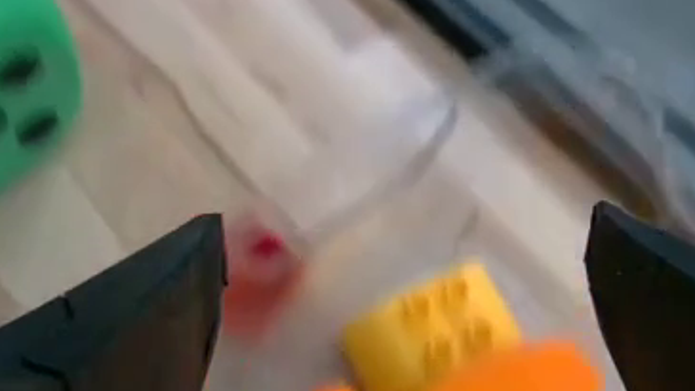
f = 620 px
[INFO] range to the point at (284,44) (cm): 29.1
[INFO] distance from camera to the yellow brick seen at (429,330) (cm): 21.4
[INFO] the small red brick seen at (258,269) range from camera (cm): 23.6
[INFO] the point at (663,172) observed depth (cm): 27.5
